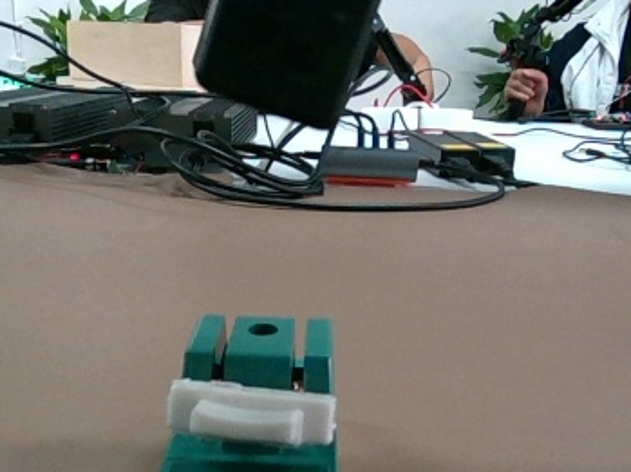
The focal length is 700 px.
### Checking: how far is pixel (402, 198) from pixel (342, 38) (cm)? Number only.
42.1

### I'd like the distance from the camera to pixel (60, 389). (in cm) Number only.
26.4

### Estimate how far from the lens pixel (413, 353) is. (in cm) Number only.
30.6

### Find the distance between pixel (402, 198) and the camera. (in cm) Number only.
59.4

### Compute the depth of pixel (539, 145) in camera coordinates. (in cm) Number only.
99.5

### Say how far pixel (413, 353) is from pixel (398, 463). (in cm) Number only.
8.6

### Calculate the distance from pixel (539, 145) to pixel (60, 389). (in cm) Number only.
86.1

